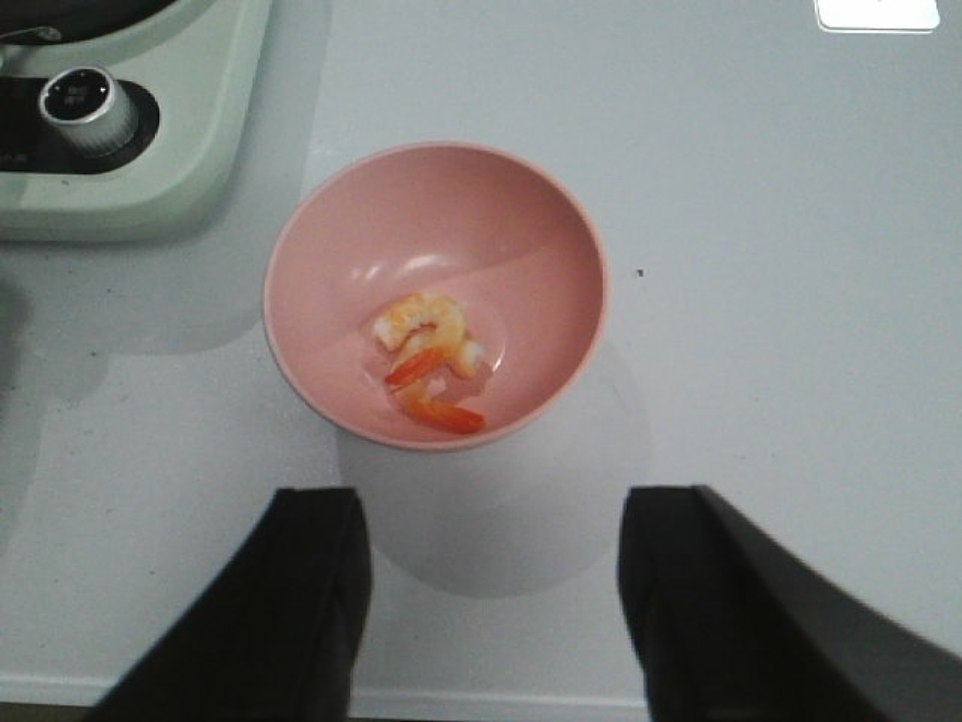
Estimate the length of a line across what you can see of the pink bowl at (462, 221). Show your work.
Physical span: about 13.2 cm
Edges: (265, 297), (605, 297)
Span in pixels = 605 - 265 = 340 px
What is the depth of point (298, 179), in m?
0.383
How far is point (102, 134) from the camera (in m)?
0.310
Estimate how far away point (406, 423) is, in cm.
30.9
